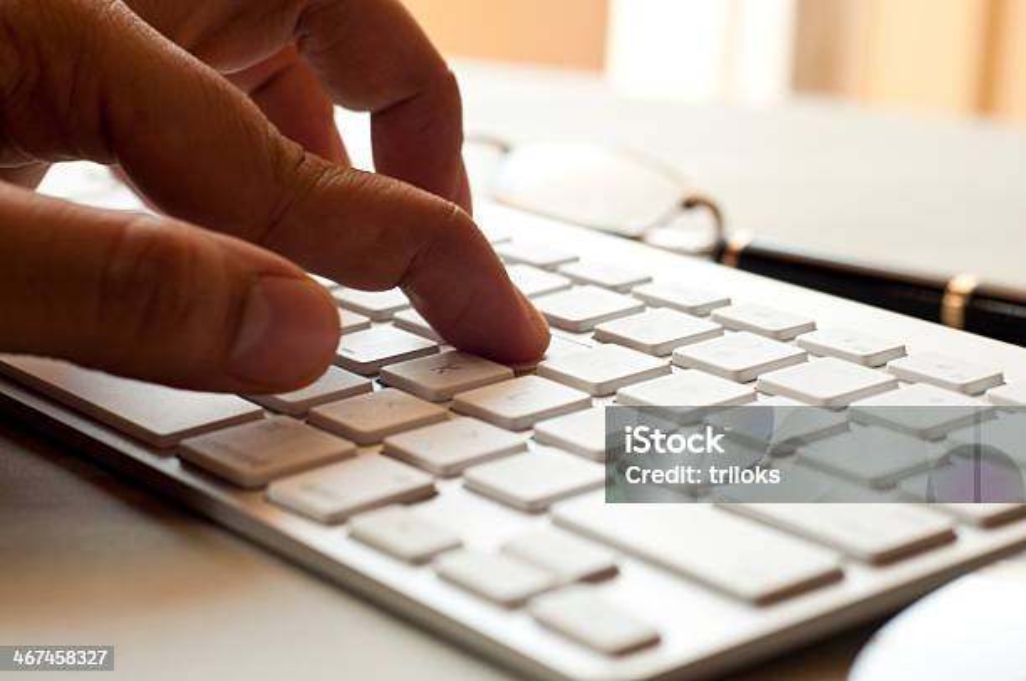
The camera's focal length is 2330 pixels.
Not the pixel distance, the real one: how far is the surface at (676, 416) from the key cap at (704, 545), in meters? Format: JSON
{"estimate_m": 0.048}
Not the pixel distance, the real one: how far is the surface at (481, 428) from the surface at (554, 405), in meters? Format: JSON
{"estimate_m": 0.014}
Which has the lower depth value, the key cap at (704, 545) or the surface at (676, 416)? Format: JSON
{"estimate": "key cap at (704, 545)"}
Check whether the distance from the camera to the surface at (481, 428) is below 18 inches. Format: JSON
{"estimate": true}
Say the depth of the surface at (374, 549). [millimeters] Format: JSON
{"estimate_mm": 293}
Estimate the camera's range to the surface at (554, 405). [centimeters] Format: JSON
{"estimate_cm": 33.9}
